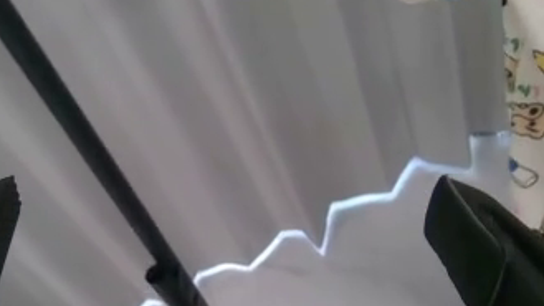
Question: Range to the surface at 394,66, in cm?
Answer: 127cm

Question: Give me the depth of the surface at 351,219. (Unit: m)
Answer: 1.43m

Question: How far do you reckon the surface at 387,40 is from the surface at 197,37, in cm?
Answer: 42cm

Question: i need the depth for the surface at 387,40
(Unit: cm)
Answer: 122cm

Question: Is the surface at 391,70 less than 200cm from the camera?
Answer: yes

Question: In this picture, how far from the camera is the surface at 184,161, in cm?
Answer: 118cm

